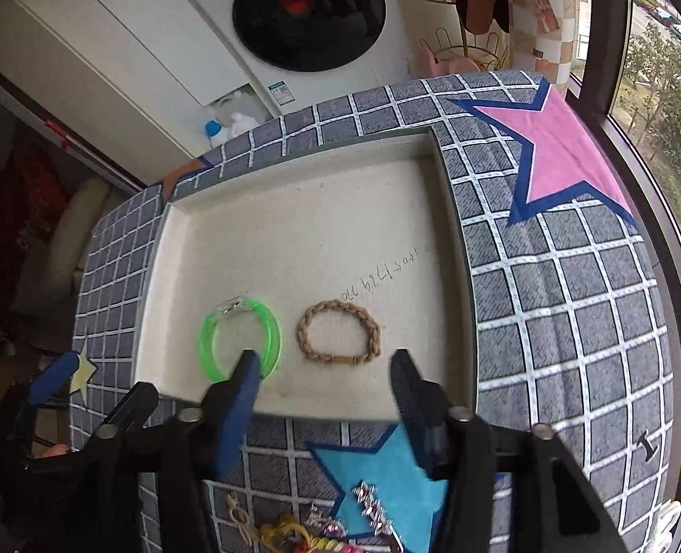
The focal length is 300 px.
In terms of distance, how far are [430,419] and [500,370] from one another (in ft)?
0.399

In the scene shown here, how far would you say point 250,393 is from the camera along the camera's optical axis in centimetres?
9.7

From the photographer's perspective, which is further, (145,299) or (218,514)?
(145,299)

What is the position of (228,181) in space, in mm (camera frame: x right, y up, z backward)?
(-110, 95, -272)

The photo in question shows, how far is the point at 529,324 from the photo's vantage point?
16.7 centimetres

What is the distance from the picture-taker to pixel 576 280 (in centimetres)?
16.5

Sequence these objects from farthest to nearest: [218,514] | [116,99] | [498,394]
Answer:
[116,99] > [218,514] > [498,394]

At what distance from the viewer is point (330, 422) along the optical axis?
0.190 meters

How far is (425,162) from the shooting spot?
23.5 cm

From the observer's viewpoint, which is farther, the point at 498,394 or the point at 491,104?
the point at 491,104

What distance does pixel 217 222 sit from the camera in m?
0.294

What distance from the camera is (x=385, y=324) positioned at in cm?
19.9

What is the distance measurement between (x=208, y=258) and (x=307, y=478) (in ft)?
0.735

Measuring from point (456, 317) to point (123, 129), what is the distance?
3.416ft

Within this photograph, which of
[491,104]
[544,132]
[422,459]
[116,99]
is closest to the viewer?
[422,459]

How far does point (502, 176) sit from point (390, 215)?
10.3 cm

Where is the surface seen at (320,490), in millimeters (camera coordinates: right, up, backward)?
(-12, -153, -173)

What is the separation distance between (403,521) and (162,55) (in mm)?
1315

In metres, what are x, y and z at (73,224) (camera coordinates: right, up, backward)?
(-0.942, 0.195, -0.728)

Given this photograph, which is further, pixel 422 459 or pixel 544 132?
pixel 544 132

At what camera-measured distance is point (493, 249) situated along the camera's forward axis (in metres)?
0.193

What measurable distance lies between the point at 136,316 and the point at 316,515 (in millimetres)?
297

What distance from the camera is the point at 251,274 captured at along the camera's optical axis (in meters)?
0.252
